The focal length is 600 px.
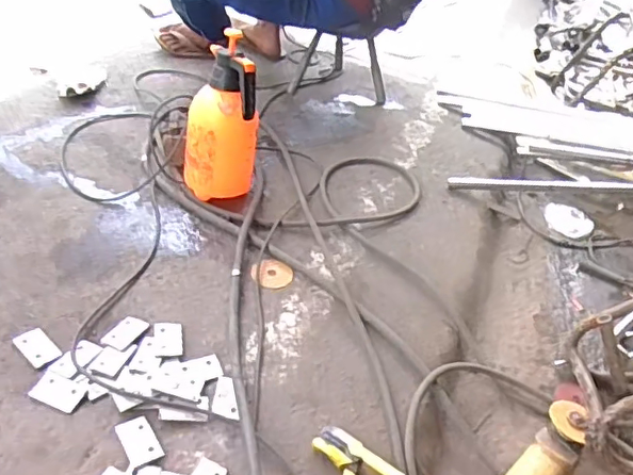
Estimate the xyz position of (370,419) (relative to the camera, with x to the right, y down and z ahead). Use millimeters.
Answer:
(80, 269, 888)

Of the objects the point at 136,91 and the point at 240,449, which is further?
the point at 136,91

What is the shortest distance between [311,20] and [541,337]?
0.921m

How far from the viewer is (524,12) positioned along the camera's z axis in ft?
8.578

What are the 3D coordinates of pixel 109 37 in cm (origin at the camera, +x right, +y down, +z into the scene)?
(-63.0, -60.7, 182.0)

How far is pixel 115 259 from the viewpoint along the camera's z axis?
42.16 inches

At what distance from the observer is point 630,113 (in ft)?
5.852

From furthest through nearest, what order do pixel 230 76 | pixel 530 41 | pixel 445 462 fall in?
pixel 530 41 → pixel 230 76 → pixel 445 462

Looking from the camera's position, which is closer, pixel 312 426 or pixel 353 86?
pixel 312 426

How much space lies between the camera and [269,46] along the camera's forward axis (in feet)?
5.968

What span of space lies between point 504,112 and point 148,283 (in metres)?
1.175

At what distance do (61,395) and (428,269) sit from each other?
2.226 ft

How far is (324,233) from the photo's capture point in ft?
3.906

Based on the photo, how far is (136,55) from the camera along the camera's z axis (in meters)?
1.736

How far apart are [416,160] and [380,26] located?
0.383m

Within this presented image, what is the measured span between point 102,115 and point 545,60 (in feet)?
5.504

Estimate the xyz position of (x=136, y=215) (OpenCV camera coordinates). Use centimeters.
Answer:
(-35.1, -4.3, 117.1)

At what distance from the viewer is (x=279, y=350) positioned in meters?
0.951

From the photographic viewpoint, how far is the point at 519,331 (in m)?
1.150

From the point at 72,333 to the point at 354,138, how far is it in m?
0.863

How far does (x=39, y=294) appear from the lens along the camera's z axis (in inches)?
38.42

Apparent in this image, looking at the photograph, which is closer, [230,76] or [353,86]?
[230,76]

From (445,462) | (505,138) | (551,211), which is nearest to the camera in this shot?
(445,462)
